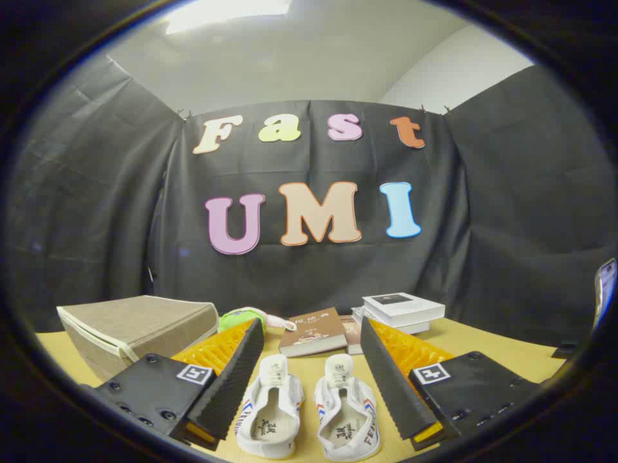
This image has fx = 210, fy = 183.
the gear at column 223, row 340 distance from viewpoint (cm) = Not found.
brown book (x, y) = column 315, row 330
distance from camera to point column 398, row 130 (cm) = 101.5
